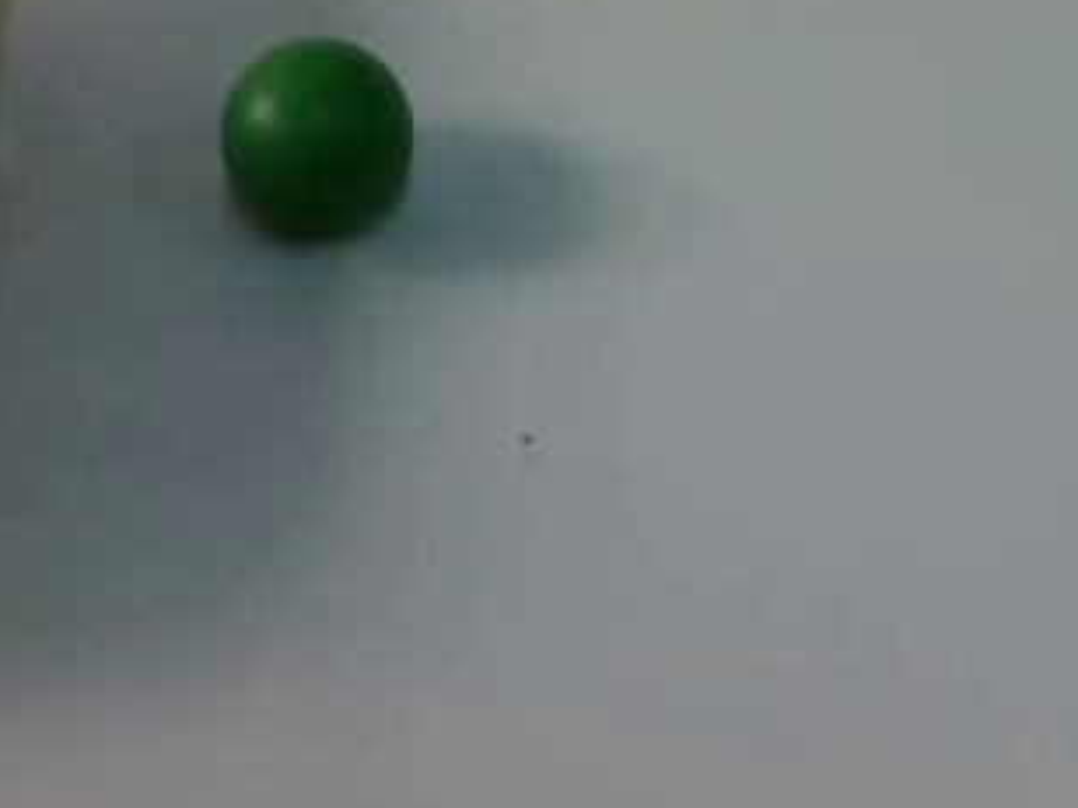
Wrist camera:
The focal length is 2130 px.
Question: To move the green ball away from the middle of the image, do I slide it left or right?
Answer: left

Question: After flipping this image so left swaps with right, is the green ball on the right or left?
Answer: right

